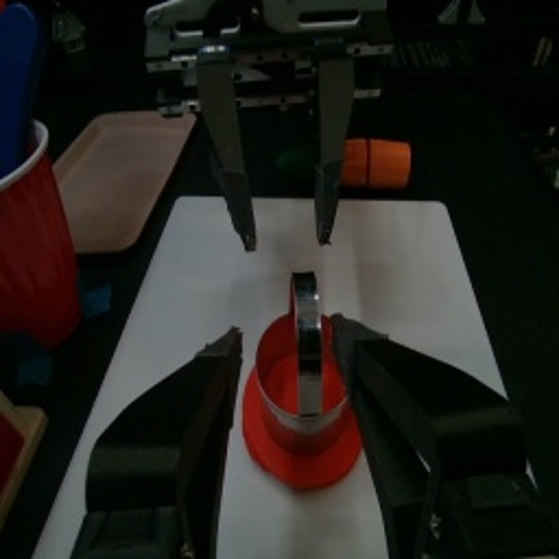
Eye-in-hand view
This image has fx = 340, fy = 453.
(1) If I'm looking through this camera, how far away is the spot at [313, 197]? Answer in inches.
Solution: 13.3 inches
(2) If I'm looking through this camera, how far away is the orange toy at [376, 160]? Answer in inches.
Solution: 12.8 inches
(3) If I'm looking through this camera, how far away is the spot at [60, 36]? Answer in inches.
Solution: 23.4 inches
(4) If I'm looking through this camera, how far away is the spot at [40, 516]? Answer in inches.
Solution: 7.5 inches
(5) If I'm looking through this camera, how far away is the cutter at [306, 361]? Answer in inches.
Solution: 5.6 inches
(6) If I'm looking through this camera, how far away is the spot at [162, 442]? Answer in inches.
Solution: 2.9 inches
